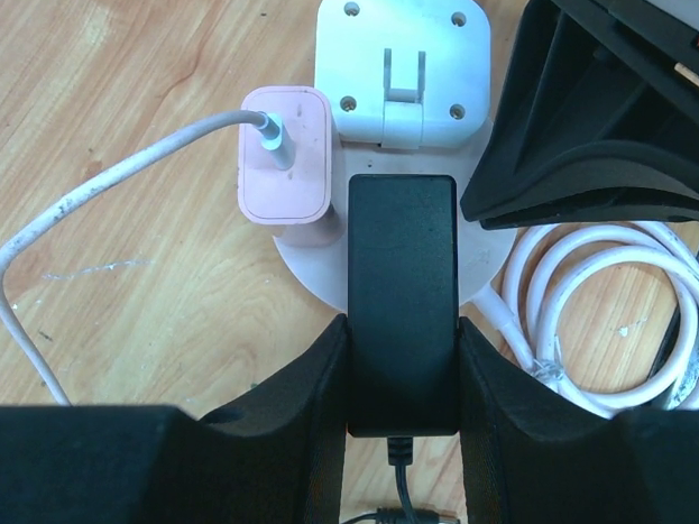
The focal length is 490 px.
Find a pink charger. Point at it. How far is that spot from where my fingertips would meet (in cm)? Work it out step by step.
Where the fingertips would meet: pixel (408, 324), depth ≈ 14.9 cm
Pink charger: pixel (284, 175), depth ≈ 14.2 cm
Ahead = object depth - fingertip depth = 14.2 - 14.9 = -0.7 cm
Right of the fingertips ≈ -3.6 cm
Down from the fingertips ≈ -4.4 cm
Total distance = sqrt(ahead^2 + right^2 + down^2) = sqrt((-0.7)^2 + (-3.6)^2 + (-4.4)^2) = 5.7 cm
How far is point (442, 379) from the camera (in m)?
0.124
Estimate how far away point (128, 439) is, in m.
0.035
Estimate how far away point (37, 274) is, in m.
0.198
